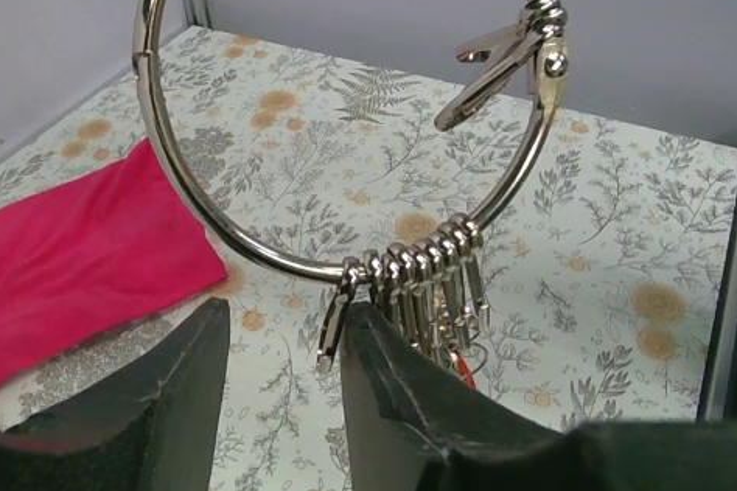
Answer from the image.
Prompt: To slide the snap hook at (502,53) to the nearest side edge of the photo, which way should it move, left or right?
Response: right

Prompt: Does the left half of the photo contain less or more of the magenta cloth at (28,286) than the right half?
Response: more

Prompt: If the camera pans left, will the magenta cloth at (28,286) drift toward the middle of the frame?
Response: yes

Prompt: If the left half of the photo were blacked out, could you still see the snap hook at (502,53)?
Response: yes

